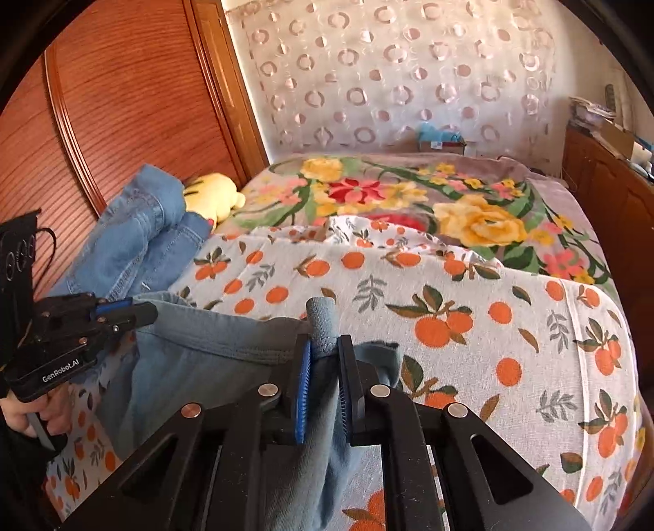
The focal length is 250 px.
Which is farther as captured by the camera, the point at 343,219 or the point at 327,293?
the point at 343,219

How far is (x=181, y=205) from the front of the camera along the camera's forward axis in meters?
0.27

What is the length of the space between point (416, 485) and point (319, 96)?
2068 mm

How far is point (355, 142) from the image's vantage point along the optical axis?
5.708 ft

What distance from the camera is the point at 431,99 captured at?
4.253ft

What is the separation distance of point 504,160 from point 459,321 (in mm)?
1146

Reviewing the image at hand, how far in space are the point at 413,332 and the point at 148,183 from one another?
34.4 centimetres

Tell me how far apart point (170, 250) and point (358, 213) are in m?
0.61

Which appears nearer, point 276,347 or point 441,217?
point 276,347

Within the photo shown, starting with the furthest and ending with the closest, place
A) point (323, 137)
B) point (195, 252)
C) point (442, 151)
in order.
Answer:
point (323, 137) > point (442, 151) > point (195, 252)

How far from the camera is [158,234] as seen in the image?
0.862 ft

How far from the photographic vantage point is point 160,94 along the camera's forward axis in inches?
24.27

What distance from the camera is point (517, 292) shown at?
0.17m

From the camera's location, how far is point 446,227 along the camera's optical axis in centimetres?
65.5

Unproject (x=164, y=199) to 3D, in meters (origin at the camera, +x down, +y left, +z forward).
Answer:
(-0.093, 0.185, 0.243)

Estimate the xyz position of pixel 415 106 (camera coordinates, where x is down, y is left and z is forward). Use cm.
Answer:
(-119.8, -62.8, 137.4)

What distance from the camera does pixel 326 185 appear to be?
943 mm
